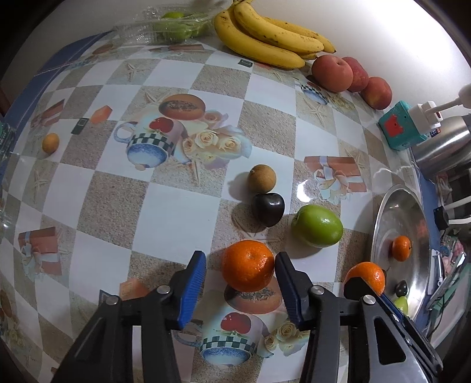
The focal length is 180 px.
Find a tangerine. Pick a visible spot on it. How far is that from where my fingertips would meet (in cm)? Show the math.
Where the fingertips would meet: pixel (238, 254), depth ≈ 13.1 cm
Tangerine: pixel (247, 265), depth ≈ 11.9 cm
Forward = object depth - fingertip depth = 11.9 - 13.1 = -1.2 cm
Right of the fingertips ≈ 0.6 cm
Down from the fingertips ≈ 0.4 cm
Straight-line distance = sqrt(forward^2 + right^2 + down^2) = sqrt((-1.2)^2 + 0.6^2 + 0.4^2) = 1.4 cm
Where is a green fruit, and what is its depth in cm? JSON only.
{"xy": [314, 224], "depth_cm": 13.9}
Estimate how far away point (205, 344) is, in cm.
12.4
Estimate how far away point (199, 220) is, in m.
0.15
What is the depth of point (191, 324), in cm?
12.7
